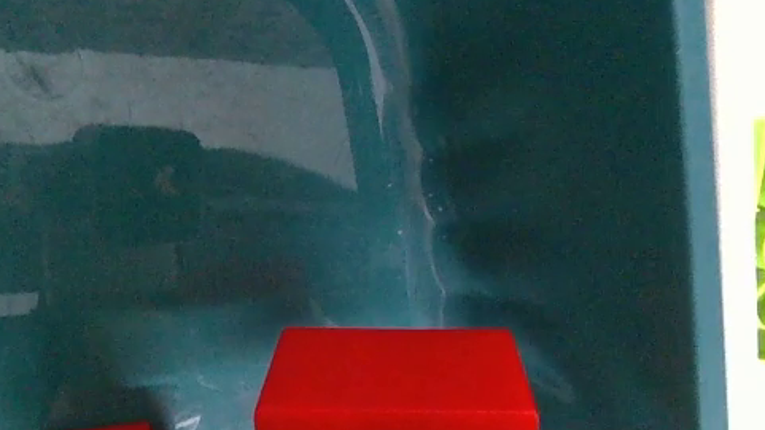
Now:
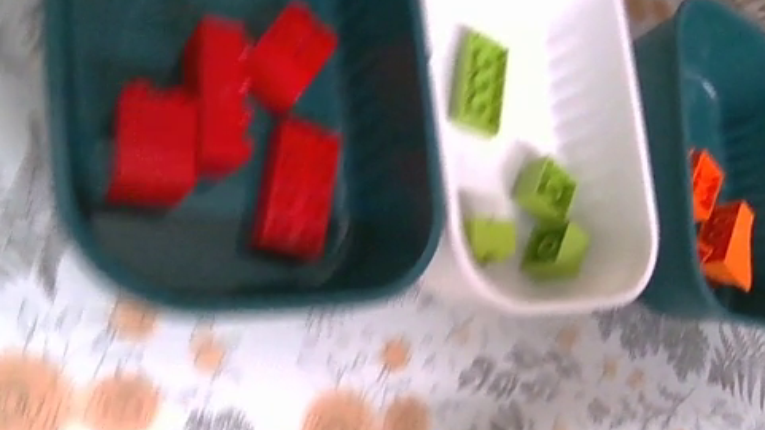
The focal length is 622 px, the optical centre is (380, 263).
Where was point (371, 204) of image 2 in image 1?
out of view
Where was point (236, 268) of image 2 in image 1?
out of view
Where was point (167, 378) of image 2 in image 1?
out of view
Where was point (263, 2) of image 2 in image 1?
[235, 230]
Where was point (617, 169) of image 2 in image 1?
out of view
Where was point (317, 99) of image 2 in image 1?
out of view
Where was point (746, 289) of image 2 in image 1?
out of view
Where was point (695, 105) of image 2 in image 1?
out of view
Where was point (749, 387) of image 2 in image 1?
out of view
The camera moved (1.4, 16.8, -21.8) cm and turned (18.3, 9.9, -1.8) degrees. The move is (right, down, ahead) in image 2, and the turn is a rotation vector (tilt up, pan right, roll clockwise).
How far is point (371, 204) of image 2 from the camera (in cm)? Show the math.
Same point in image 1: out of view, so can't triangulate
Depth ≈ 32.0 cm
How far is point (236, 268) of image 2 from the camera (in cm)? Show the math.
Same point in image 1: out of view, so can't triangulate
Depth ≈ 30.0 cm
